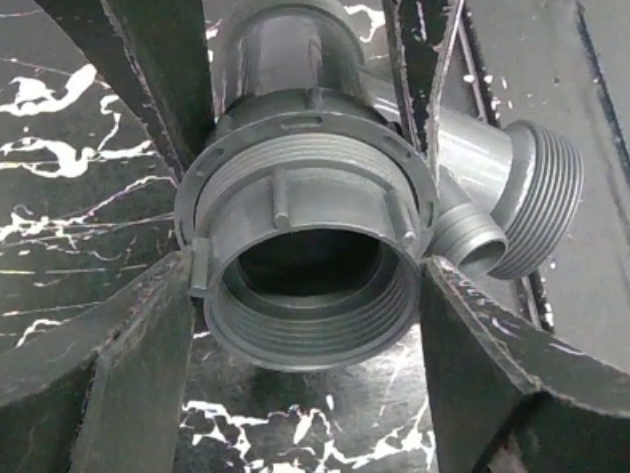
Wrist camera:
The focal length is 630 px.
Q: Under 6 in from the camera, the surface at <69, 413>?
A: yes
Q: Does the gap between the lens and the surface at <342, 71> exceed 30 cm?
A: no
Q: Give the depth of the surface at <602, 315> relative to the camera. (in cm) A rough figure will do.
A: 30 cm
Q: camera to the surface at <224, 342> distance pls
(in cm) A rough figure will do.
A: 15 cm
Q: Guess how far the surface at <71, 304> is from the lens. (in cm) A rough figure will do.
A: 30 cm
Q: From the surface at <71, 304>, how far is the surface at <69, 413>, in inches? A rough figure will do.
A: 10 in
